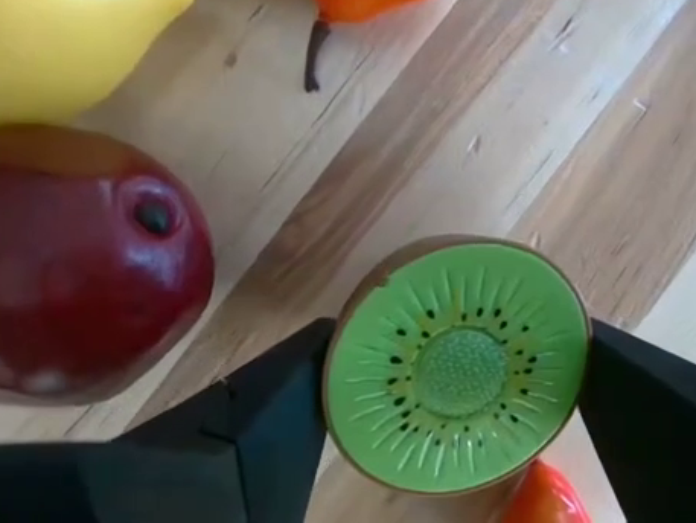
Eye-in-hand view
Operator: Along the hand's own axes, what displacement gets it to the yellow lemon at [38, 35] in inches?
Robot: Left by 2.6 in, up by 2.4 in, back by 0.7 in
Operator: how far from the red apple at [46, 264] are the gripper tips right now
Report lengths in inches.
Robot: 3.0 in
